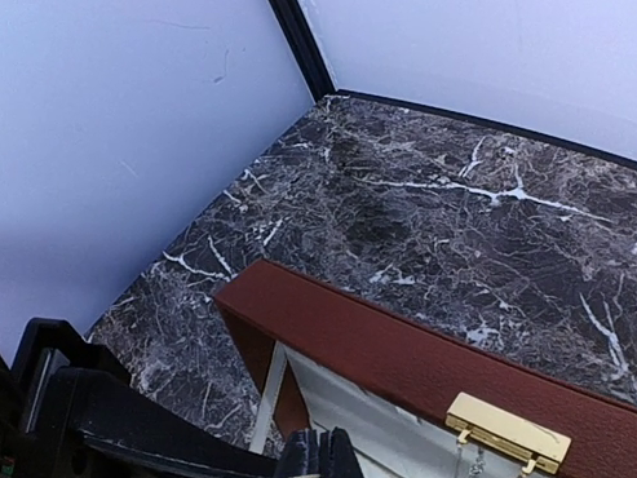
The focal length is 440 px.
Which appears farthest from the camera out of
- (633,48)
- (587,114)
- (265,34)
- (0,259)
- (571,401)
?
(265,34)

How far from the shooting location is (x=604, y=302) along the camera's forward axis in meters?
0.32

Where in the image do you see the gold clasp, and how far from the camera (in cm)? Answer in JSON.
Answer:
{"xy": [508, 433], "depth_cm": 9.5}

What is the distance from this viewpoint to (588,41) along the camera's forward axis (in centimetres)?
35.0

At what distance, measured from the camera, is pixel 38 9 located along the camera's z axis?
1.268 feet

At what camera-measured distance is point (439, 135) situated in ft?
1.70

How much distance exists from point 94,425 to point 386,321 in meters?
0.09

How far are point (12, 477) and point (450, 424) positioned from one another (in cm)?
11.7

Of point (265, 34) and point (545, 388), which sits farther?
point (265, 34)

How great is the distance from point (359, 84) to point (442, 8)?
0.756ft

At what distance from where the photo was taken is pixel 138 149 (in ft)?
1.80

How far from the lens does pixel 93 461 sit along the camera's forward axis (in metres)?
0.11

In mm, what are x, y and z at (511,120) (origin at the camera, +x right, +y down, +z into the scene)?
(240, -146, 503)

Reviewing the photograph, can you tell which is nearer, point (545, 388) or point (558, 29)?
point (545, 388)

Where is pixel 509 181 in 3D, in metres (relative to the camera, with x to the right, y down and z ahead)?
(0.201, -0.059, 0.434)

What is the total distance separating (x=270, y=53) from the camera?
0.64 meters

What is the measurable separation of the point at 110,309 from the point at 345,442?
52.7cm

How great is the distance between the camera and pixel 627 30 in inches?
12.21
